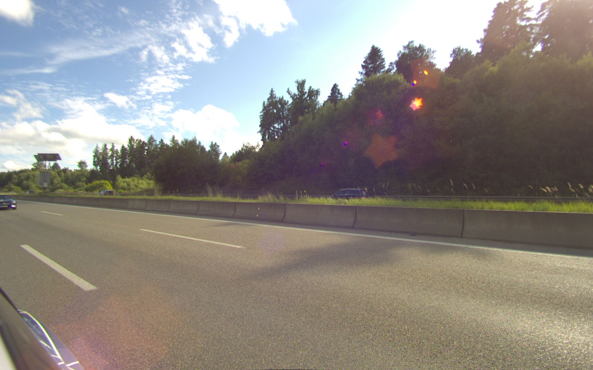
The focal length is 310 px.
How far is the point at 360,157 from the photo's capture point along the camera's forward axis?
1456 inches

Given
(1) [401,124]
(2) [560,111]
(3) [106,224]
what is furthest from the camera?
(1) [401,124]

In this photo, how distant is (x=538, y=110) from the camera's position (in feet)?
77.8

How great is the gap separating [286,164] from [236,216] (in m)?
32.9

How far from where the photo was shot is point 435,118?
98.1 ft

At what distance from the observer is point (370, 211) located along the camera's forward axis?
10745mm

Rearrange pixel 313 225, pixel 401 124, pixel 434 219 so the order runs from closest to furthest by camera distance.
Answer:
pixel 434 219
pixel 313 225
pixel 401 124

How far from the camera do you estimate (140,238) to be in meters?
9.51

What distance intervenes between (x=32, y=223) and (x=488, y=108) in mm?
32227

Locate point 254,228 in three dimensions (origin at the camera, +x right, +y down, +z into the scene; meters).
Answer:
(-1.42, 1.64, 11.82)

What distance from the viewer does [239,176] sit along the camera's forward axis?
53901 mm

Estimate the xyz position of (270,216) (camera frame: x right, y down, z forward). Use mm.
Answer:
(-956, 1421, 13935)

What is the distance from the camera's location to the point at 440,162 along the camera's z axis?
3005cm

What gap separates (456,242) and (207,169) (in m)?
56.3

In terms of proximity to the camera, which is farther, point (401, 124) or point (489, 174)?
point (401, 124)

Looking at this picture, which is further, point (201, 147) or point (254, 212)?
point (201, 147)

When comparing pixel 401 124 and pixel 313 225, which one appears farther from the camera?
pixel 401 124

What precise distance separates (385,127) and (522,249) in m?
26.6

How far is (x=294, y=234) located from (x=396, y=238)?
3103 mm

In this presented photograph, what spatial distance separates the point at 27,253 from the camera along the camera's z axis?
24.4 ft

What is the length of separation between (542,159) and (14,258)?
30965 millimetres

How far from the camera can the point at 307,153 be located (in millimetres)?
40410

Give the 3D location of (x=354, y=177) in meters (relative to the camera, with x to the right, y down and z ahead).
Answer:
(7.08, -0.67, 34.69)
